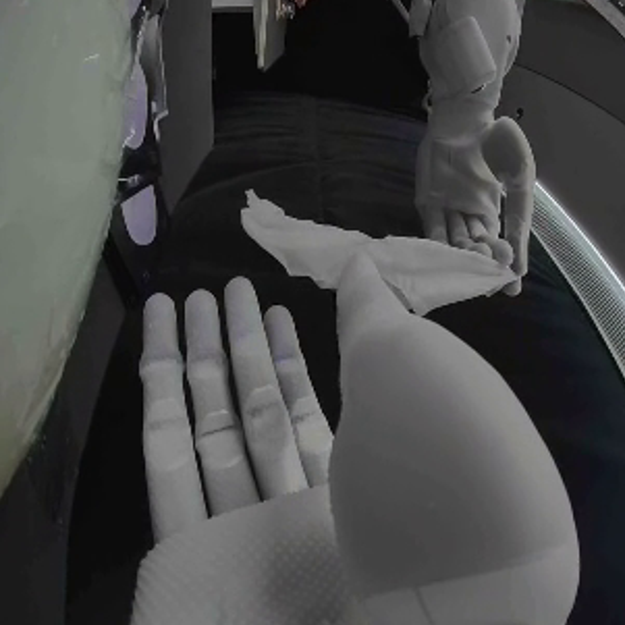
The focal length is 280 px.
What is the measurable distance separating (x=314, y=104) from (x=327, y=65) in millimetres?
467

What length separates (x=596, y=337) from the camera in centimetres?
84.6

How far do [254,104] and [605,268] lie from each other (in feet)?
7.575

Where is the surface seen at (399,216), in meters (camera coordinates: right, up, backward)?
(0.370, 0.342, -1.159)

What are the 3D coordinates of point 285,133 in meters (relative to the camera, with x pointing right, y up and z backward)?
(-0.180, 0.834, -1.541)

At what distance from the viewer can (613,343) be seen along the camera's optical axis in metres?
0.762

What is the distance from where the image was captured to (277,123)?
64.63 inches

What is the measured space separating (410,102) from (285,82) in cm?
124.6

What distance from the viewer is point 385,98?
2.431 meters

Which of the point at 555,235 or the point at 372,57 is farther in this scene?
the point at 372,57

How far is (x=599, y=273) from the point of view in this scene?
35.06 inches

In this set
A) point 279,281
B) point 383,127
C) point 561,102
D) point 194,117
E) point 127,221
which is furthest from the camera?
point 383,127

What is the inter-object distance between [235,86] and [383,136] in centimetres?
130.5

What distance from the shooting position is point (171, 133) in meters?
0.369

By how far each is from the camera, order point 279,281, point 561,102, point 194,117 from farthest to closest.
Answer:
point 561,102, point 279,281, point 194,117

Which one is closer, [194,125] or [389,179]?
[194,125]

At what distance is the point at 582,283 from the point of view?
0.965 metres

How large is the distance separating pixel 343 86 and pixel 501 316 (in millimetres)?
2299

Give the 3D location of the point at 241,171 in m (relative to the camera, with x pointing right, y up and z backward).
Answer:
(-0.322, 0.500, -1.189)

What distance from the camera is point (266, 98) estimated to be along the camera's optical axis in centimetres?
200.0

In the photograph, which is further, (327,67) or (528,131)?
(327,67)

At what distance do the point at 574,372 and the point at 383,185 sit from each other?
1081mm

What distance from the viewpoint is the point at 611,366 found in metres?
0.746
